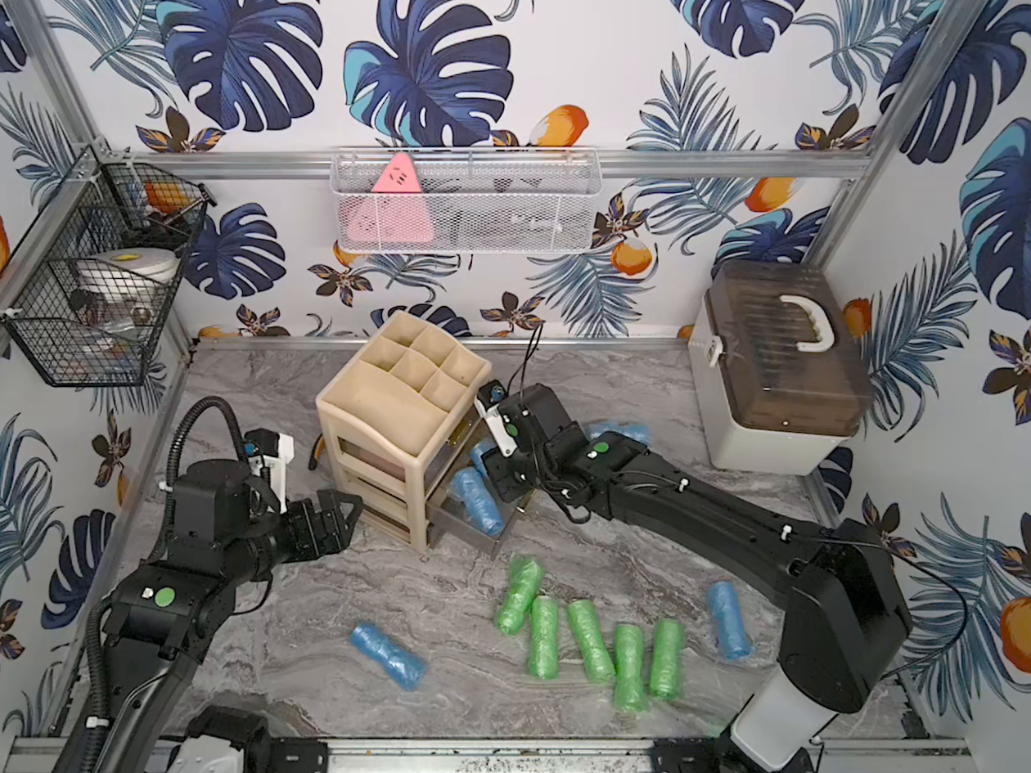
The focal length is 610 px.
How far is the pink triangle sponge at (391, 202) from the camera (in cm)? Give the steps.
Endpoints: (391, 159), (391, 244)
True size: about 12.0 cm
Size in pixels = 244 - 159 = 85 px
Distance from the camera = focal length * true size / size in pixels = 610 * 12.0 / 85 = 86.1 cm
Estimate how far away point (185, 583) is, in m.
0.505
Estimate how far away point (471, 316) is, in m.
1.256
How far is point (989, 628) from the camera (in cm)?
75.1
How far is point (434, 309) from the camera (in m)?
1.236
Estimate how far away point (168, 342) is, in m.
1.221
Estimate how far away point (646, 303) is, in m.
1.211
